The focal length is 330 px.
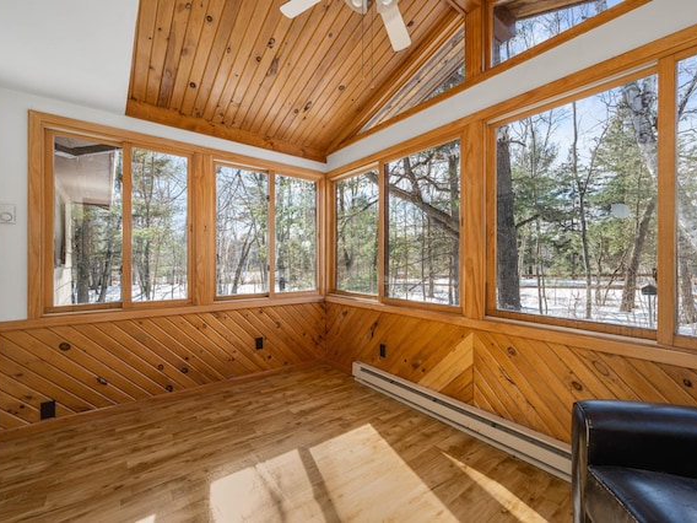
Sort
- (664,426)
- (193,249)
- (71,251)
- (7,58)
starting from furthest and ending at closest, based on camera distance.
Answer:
(193,249)
(71,251)
(7,58)
(664,426)

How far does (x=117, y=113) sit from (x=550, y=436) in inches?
163

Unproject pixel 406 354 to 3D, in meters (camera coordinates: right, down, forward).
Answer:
(0.55, 0.86, 3.03)

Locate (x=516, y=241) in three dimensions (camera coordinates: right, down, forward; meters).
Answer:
(1.20, -0.15, 2.28)

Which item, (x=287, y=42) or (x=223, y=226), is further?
(x=223, y=226)

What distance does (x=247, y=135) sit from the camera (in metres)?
3.62

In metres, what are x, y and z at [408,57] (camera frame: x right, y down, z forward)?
(0.56, -1.92, 3.04)

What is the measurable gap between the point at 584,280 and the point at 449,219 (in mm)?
1102

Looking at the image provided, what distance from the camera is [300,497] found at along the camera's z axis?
1.78 meters

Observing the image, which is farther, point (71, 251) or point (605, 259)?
point (71, 251)

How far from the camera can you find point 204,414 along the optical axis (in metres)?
2.81

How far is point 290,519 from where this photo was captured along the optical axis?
1.63 m

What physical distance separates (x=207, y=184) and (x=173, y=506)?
268 centimetres

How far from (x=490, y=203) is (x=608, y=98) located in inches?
34.9

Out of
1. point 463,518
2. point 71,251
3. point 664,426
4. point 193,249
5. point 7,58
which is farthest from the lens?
point 193,249

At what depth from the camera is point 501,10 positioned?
2462mm

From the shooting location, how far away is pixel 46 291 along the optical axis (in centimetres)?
267

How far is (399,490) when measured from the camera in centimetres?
181

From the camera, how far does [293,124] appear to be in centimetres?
368

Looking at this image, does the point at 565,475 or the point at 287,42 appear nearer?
the point at 565,475

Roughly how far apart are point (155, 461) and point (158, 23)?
9.81ft

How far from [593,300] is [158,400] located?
355 cm

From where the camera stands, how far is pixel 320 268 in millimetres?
4228
